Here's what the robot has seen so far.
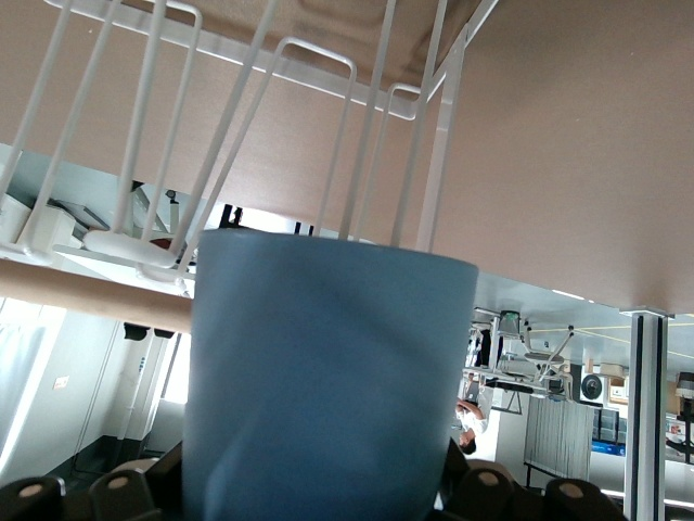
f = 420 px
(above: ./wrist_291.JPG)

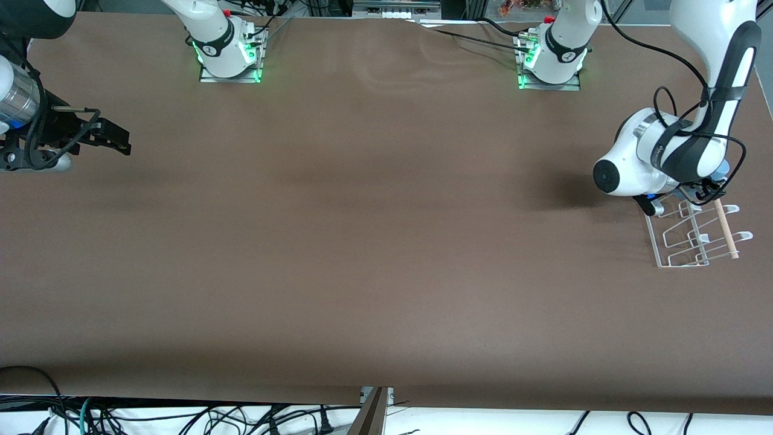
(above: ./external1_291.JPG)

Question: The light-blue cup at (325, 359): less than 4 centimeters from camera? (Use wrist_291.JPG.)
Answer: no

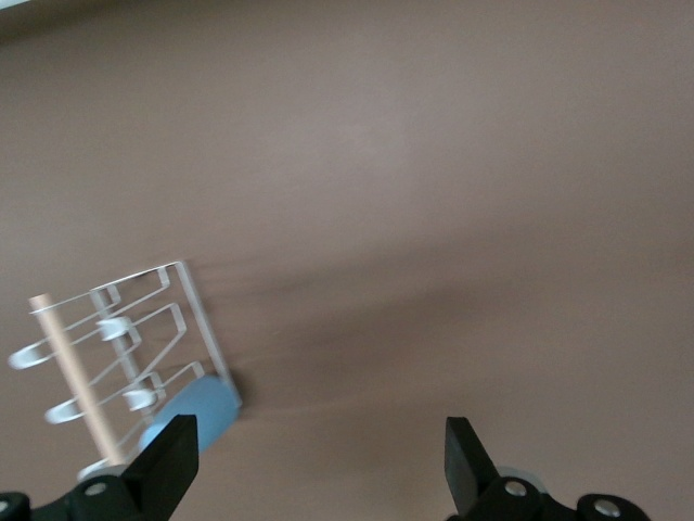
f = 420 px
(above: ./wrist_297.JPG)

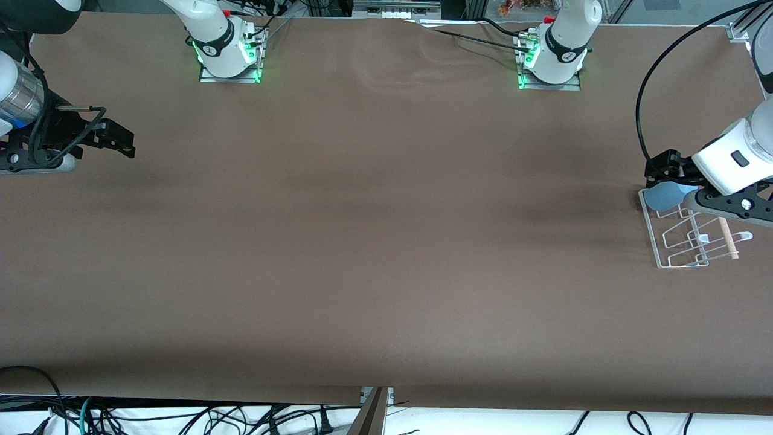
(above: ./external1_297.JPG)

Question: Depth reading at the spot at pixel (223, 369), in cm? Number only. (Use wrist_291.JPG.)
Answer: 8.7

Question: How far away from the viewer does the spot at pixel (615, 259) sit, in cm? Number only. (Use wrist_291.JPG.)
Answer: 47.7

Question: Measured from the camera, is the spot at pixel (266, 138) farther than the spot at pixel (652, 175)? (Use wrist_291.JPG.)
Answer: yes

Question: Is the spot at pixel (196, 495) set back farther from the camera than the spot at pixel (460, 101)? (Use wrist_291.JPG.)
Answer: no

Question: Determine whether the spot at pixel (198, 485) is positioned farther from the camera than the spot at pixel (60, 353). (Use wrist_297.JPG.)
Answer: yes

